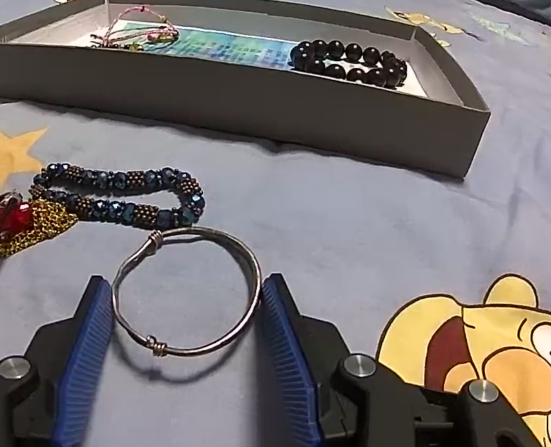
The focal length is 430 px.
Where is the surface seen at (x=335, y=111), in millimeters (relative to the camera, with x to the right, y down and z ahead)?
(29, -50, 188)

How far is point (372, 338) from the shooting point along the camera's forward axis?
0.126 meters

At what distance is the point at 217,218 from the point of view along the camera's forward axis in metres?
0.156

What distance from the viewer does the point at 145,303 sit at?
128 millimetres

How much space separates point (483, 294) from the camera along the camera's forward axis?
142 millimetres

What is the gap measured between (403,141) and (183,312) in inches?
5.04

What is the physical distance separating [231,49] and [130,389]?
10.83 inches

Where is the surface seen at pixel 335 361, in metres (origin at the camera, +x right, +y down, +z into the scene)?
(0.014, 0.030, 0.089)

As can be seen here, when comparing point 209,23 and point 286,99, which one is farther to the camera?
point 209,23

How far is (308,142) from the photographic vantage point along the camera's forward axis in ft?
0.656

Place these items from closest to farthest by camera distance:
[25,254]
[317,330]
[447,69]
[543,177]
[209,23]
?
[317,330] < [25,254] < [543,177] < [447,69] < [209,23]

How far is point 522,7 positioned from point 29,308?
52.64 inches

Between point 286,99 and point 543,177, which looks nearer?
point 286,99

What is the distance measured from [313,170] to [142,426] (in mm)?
125

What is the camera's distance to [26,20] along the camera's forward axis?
244 millimetres

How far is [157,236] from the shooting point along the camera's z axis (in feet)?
0.471

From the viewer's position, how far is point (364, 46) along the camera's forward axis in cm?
33.9
